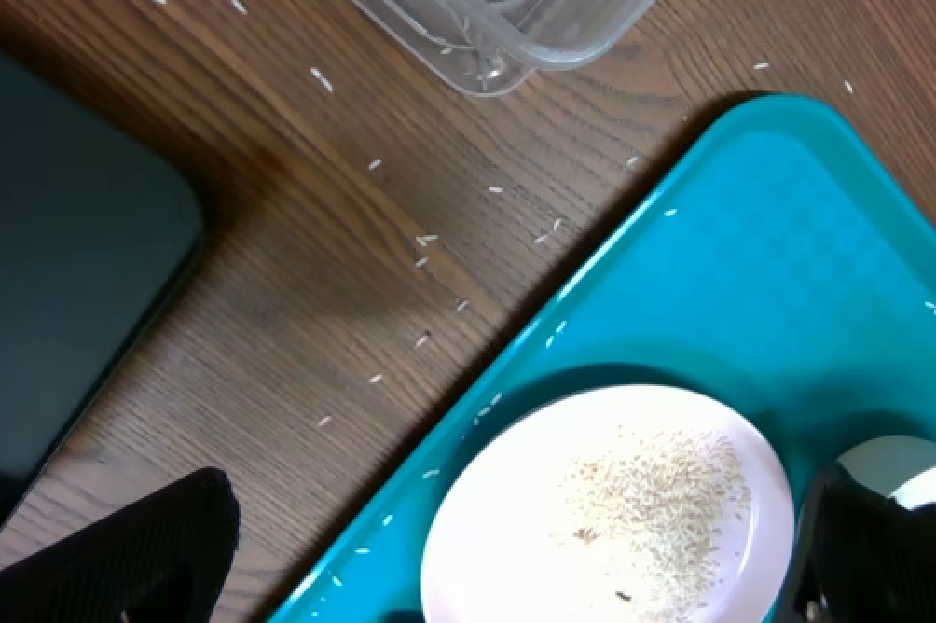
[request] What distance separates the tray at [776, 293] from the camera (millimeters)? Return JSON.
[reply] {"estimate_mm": 296}
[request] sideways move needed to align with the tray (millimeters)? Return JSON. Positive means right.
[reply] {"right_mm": 122}
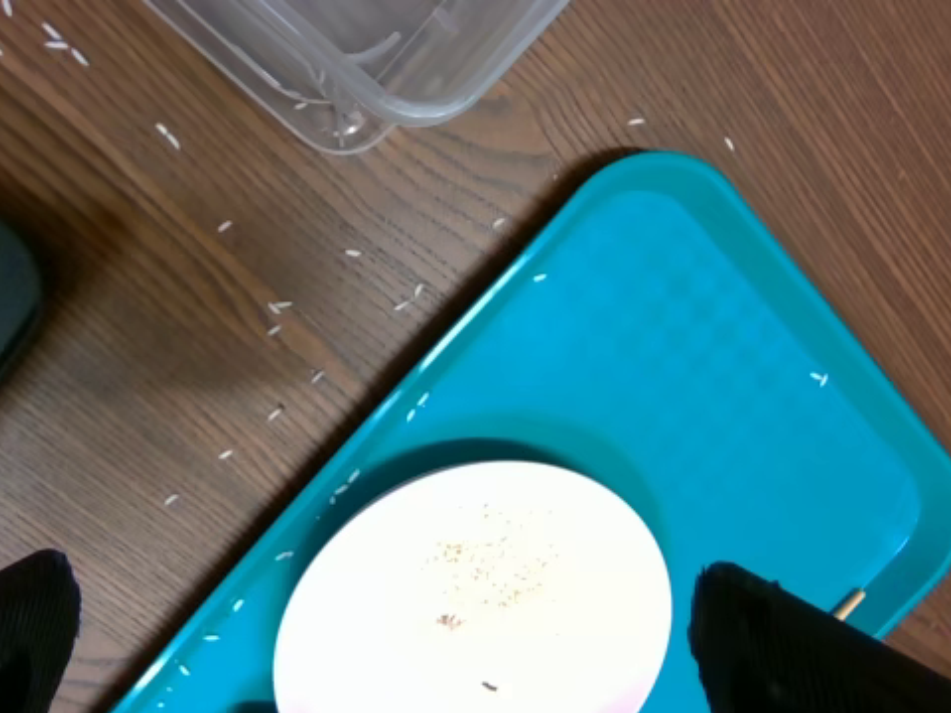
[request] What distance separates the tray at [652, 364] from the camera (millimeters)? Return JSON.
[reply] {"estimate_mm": 296}
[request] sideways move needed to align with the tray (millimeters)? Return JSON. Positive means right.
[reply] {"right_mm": 122}
